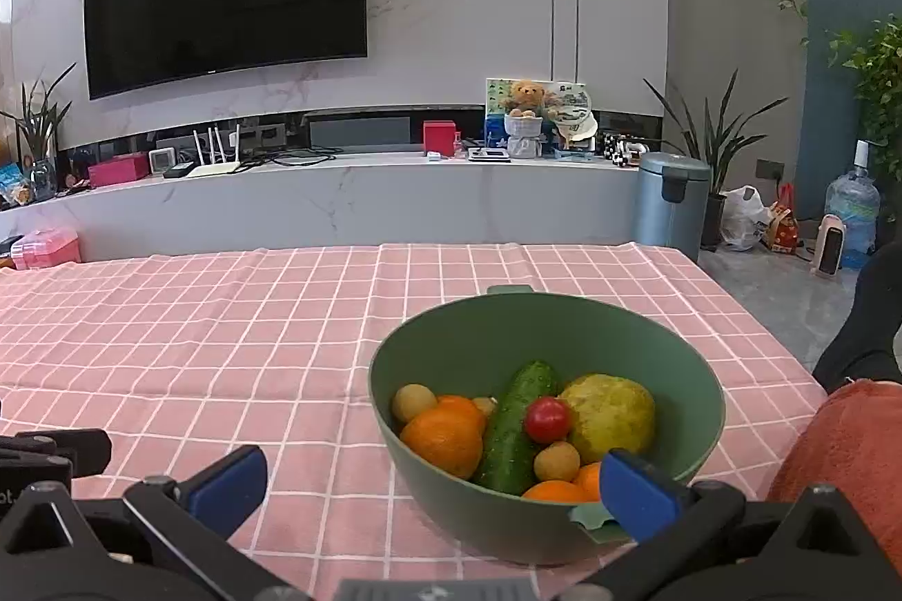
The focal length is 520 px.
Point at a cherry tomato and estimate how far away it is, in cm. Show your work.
Pixel: (547, 419)
Opposite edges: (523, 428), (571, 412)
Size in the image = √((571 − 523)² + (428 − 412)²) = 51 px
True size ≈ 2.8 cm
Distance = focal length × true size / size in the image = 520 × 2.8 / 51 = 28.5 cm
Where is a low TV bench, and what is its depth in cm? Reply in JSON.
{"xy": [340, 194], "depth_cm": 180.0}
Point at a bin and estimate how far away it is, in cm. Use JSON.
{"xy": [675, 205], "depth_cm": 147.6}
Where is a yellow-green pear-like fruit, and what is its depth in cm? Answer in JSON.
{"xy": [613, 419], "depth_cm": 28.3}
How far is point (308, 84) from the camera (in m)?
1.841
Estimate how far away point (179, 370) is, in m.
0.424
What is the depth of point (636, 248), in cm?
67.2
